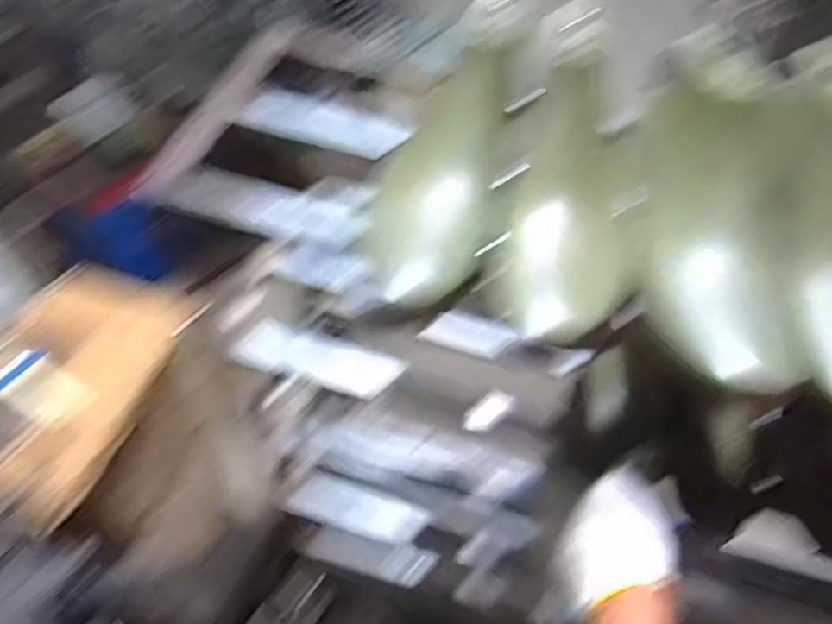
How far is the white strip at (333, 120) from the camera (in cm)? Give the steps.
Edge pixels: (247, 103), (402, 142)
True size ≈ 13.4 cm
Size in pixels = sqrt((402 - 247)^2 + (142 - 103)^2) = 160 px
Focal length ≈ 660 px
Depth = focal length * true size / size in pixels = 660 * 13.4 / 160 = 55.3 cm
